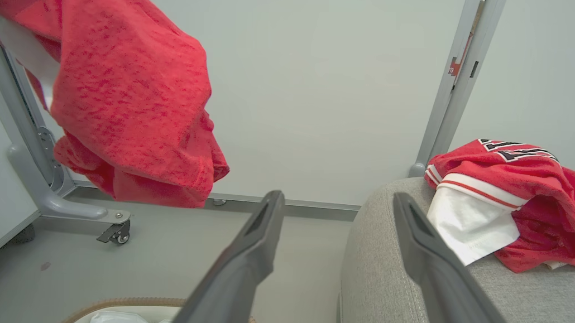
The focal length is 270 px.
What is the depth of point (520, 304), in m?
0.24
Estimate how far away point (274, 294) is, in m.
0.61
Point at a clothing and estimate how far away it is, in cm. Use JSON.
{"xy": [506, 173], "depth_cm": 26.0}
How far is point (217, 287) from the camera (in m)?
0.07
